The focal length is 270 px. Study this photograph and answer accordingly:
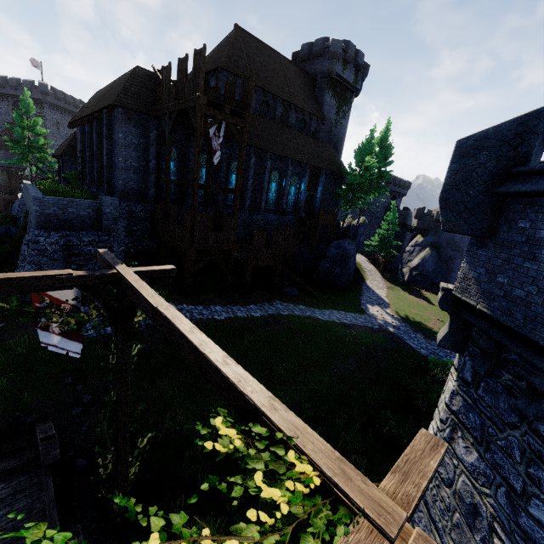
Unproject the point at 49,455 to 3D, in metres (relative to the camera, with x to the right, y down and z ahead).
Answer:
(-5.71, 4.71, 6.99)

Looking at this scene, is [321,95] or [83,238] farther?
[321,95]

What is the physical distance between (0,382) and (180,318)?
33.4 ft

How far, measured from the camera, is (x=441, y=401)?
673cm

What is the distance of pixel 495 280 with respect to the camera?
193 inches

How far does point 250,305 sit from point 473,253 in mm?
14675

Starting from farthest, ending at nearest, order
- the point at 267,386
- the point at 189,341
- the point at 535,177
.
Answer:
the point at 267,386, the point at 535,177, the point at 189,341

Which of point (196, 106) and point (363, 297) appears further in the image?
point (363, 297)

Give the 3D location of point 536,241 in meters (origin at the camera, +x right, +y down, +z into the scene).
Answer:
(4.14, -0.47, 4.26)

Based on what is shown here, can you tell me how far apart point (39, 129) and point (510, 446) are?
41.4 m

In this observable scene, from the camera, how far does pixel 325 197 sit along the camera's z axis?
34.6m

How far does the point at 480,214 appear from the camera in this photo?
5238 mm

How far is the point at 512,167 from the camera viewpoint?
191 inches

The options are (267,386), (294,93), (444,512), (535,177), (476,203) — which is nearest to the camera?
(535,177)

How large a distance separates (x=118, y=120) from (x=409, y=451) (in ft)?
73.6

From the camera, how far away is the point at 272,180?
28.0m

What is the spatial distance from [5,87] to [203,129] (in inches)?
2545

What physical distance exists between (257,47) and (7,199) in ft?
148

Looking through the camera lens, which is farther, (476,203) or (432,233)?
(432,233)

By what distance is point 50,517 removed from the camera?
5957mm

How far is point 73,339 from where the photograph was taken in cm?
628

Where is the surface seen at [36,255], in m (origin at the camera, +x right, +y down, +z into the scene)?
(-13.37, -0.94, 15.41)

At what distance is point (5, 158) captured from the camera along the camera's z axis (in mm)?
47656
